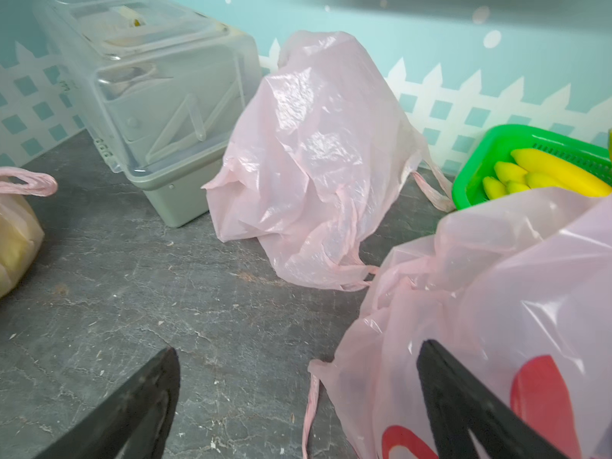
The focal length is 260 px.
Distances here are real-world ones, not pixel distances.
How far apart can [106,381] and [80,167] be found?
0.414 meters

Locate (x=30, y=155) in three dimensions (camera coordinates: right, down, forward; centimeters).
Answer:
(-62.5, -15.5, 55.0)

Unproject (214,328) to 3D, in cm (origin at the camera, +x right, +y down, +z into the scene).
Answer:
(-11.2, 11.2, 31.2)

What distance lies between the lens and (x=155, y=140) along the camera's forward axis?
0.979 feet

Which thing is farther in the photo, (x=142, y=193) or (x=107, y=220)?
(x=142, y=193)

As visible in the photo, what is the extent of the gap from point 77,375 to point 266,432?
0.214 metres

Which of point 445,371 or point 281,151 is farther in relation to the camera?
point 281,151

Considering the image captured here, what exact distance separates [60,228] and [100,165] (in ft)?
0.503

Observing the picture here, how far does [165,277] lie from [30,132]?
0.529m

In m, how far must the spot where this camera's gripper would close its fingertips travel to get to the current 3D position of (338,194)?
0.191

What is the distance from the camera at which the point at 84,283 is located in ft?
1.111

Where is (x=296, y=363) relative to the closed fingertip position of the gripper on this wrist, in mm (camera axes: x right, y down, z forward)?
(-9, 93, 197)

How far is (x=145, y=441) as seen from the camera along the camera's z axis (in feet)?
0.263

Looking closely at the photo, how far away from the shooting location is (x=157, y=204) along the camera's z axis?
34.8 centimetres

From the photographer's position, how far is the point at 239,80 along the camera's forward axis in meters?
0.332

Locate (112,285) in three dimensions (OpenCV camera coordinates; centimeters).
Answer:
(-26.3, 7.1, 33.9)

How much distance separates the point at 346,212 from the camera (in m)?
0.267

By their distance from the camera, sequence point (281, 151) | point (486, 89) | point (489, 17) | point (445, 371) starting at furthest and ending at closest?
point (486, 89) → point (489, 17) → point (281, 151) → point (445, 371)

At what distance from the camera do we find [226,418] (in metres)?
0.259

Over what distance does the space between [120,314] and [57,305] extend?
0.085 m

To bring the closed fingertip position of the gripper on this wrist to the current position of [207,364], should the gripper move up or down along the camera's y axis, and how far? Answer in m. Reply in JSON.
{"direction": "down", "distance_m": 0.093}

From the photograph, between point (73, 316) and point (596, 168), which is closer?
point (73, 316)

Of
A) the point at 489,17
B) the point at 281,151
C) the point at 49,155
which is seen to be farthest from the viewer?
the point at 49,155

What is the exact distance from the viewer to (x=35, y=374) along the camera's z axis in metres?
0.271

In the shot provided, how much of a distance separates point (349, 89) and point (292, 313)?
24.9cm

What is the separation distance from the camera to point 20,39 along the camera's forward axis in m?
0.488

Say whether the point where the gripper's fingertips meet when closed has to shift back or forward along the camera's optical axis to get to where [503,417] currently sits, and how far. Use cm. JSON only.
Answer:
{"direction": "back", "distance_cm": 3.1}
